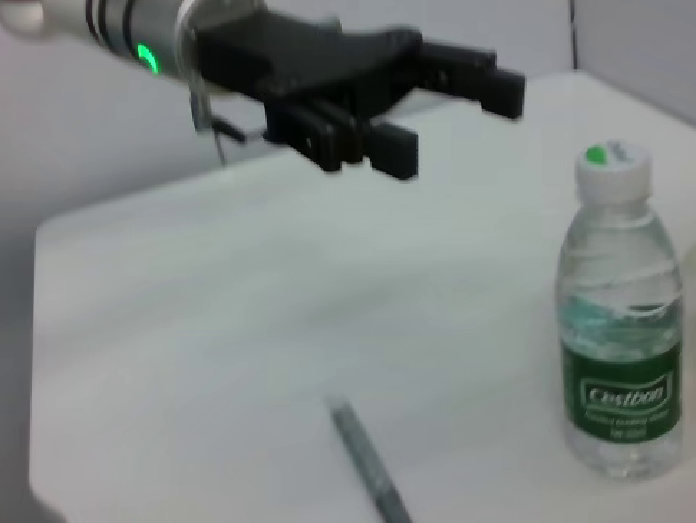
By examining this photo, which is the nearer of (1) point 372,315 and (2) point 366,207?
(1) point 372,315

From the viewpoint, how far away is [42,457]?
55.6 centimetres

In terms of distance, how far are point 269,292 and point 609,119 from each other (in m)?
0.39

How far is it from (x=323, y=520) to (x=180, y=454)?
0.369 ft

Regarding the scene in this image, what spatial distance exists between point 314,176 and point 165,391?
1.039ft

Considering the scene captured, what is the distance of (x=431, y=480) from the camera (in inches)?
18.84

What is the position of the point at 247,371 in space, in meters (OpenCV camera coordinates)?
(-0.068, 0.075, 0.593)

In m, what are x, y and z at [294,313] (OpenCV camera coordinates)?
(-0.039, 0.039, 0.643)

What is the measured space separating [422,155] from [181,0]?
0.43 m

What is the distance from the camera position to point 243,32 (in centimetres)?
42.5

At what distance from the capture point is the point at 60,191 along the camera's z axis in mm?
882

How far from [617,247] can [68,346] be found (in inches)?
16.93

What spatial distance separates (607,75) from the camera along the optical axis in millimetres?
905

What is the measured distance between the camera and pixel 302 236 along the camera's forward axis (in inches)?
29.28

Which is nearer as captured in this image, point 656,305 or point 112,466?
point 656,305

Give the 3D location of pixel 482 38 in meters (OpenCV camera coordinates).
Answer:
(0.143, -0.237, 0.921)

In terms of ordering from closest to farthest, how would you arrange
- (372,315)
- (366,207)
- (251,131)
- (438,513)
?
(438,513), (372,315), (366,207), (251,131)

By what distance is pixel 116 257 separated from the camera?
76.9cm

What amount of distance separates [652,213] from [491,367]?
0.605 ft

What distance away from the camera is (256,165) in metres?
0.89

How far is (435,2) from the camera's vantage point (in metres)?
0.89

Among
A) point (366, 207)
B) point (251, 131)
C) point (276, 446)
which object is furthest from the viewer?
point (251, 131)

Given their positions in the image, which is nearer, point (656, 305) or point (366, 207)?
point (656, 305)
